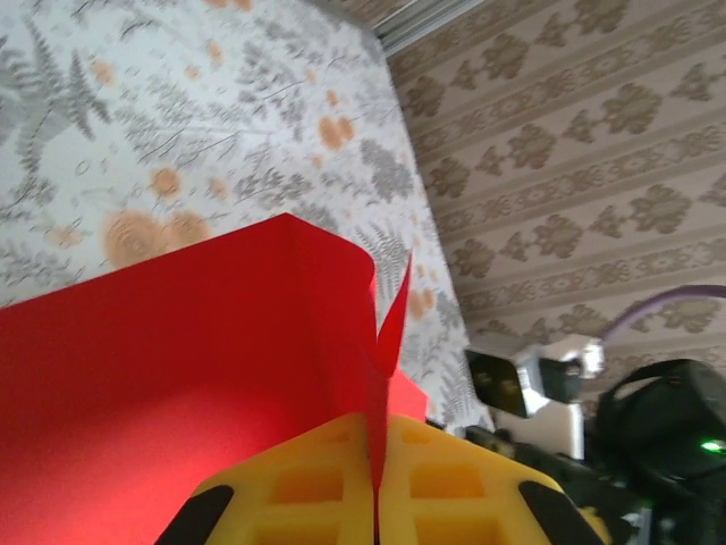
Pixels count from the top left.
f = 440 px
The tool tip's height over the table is 8.6 inches.
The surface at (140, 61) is 0.0 inches above the table.
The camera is 10.9 inches above the table.
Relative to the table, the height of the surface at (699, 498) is 10.3 inches.
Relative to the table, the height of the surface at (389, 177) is 0.0 inches.
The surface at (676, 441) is 10.2 inches above the table.
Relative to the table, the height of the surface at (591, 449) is 8.3 inches.
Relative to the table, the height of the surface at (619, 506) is 9.2 inches.
